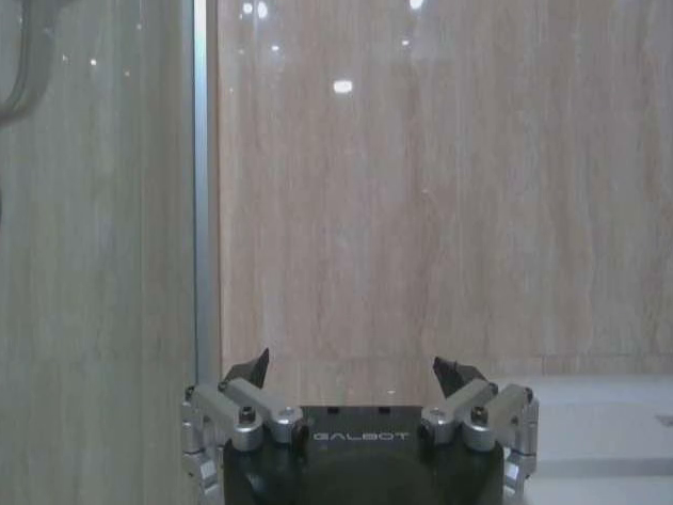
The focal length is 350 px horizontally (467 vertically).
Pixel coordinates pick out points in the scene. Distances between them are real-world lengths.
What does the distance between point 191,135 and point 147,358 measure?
0.290 metres

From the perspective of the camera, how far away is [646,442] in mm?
281

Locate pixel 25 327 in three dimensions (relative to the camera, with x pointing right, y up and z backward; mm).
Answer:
(-543, -98, -599)

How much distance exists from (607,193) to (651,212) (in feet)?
0.228

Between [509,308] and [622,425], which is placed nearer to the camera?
[622,425]

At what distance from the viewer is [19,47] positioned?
63.1 cm

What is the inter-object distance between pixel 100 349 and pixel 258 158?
36.4 centimetres

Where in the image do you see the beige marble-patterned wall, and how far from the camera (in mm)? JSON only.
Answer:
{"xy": [421, 189], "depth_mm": 607}

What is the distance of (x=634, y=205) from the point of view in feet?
1.841

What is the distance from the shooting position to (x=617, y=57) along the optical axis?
1.925ft

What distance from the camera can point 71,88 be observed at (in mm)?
628

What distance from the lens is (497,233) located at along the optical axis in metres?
0.585

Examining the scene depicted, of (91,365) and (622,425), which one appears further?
(91,365)

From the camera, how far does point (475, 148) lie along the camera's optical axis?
0.604 metres

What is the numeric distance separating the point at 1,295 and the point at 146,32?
430 millimetres

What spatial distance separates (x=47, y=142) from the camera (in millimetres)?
620

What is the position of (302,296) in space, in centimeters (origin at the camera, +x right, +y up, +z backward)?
(-6.0, -5.7, -59.4)
